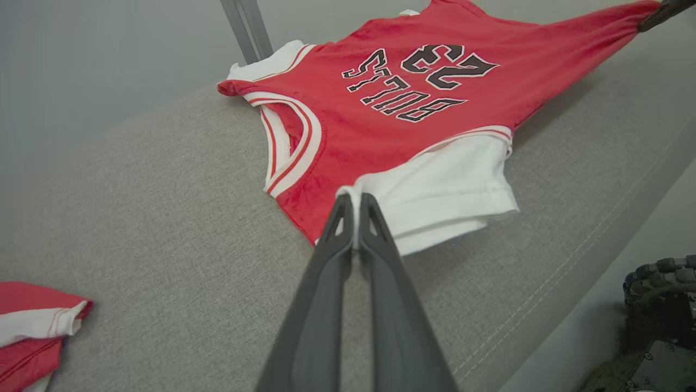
Operator: closest to cam between the spot at pixel (471,307) and the spot at pixel (401,29)? Answer in a sentence.
Robot: The spot at pixel (471,307) is closer.
Operator: At what distance from the camera does the spot at pixel (194,294) appear (centimetres)? Answer in a sentence.
Robot: It's 19 centimeters away.
Operator: What's nearer the camera in this picture, the spot at pixel (251,277) or the spot at pixel (48,195)? Answer in a sentence.
Robot: The spot at pixel (251,277) is in front.
